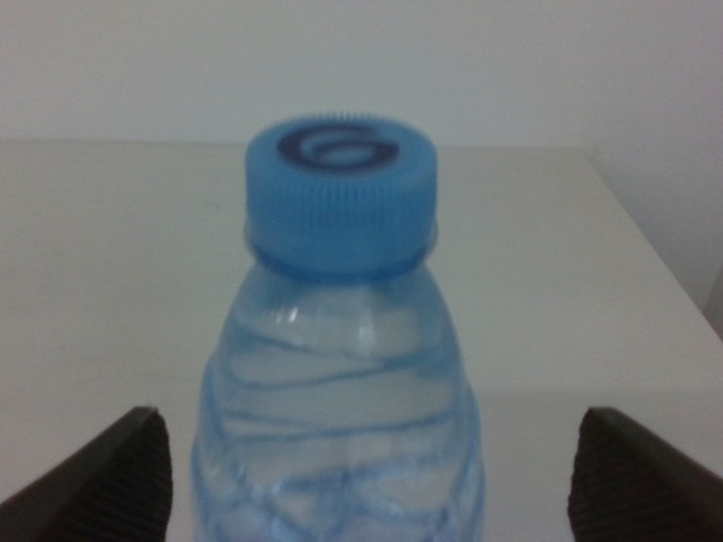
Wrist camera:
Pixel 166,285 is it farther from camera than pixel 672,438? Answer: yes
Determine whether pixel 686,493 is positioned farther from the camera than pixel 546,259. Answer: no
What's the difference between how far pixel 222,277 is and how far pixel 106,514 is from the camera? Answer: approx. 275 millimetres
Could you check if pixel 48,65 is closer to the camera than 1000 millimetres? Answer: yes
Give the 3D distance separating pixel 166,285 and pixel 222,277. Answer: approx. 29 millimetres
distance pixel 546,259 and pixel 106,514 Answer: approx. 335 millimetres
